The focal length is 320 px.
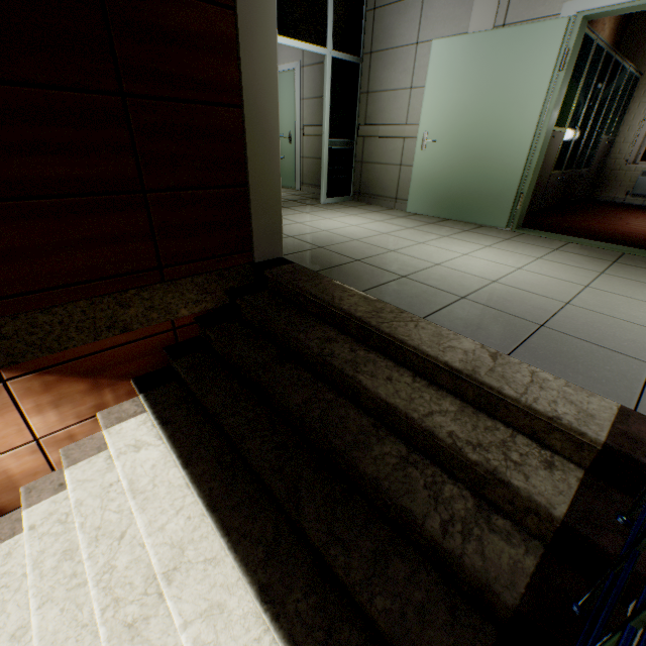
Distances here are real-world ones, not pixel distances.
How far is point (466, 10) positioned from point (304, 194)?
3.54 meters

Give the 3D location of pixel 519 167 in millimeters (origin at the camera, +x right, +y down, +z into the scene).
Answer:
(2304, -1830, 3791)

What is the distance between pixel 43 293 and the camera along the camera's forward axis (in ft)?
6.22

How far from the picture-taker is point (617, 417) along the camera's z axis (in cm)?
127

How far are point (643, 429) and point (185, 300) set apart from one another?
2640 millimetres

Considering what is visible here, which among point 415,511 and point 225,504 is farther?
point 225,504

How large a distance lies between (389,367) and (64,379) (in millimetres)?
2115

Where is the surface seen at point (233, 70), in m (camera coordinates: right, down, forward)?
(-0.58, -1.65, 2.11)

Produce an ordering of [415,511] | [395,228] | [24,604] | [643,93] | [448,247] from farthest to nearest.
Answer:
1. [643,93]
2. [395,228]
3. [448,247]
4. [24,604]
5. [415,511]

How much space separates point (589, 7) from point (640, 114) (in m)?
5.05

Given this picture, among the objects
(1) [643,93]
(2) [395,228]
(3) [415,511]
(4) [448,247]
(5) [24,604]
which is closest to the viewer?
(3) [415,511]

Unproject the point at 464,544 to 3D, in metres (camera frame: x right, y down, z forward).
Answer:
(0.52, 0.81, 1.17)

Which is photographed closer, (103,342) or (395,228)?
(103,342)

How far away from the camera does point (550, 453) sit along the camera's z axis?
1325mm

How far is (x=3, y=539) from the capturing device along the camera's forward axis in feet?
6.86

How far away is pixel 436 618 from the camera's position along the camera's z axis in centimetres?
112

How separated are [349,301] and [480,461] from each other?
1.19 m

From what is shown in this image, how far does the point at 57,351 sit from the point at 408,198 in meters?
4.56

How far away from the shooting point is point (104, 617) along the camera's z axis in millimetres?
1501

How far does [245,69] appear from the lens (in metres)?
2.12

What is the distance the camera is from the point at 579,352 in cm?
168

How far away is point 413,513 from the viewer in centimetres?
127

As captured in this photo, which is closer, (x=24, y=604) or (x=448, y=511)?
(x=448, y=511)
